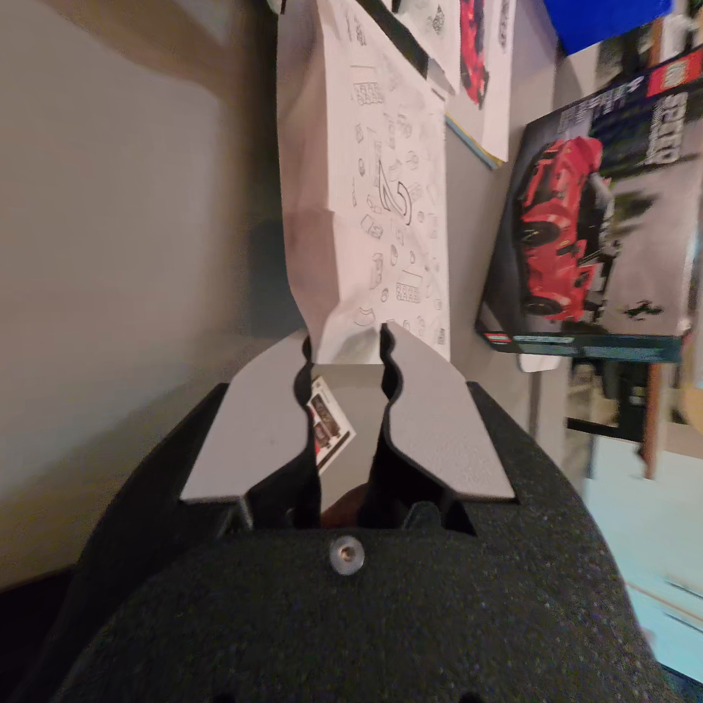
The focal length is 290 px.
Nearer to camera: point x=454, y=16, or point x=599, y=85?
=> point x=454, y=16
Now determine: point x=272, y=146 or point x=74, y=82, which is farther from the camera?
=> point x=272, y=146
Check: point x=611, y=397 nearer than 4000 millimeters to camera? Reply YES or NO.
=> YES
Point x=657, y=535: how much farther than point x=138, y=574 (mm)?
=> 3276 millimeters
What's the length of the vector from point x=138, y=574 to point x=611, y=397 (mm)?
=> 2676 millimeters
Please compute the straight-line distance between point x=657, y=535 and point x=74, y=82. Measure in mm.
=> 5261 millimeters
